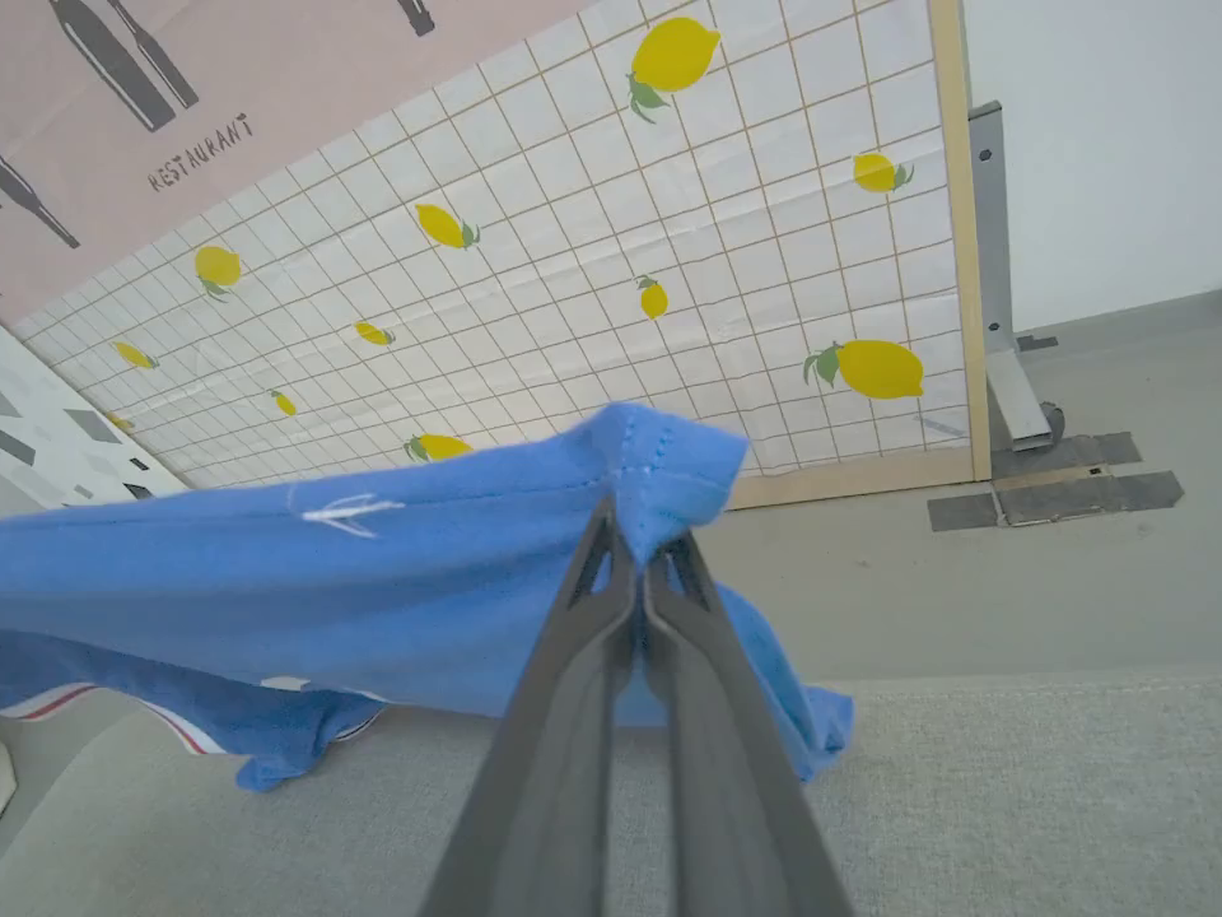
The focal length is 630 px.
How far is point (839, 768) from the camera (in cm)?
27.8
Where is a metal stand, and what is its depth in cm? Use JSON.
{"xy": [1015, 399], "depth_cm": 71.8}
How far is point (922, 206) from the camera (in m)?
0.542
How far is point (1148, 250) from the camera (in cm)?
69.4
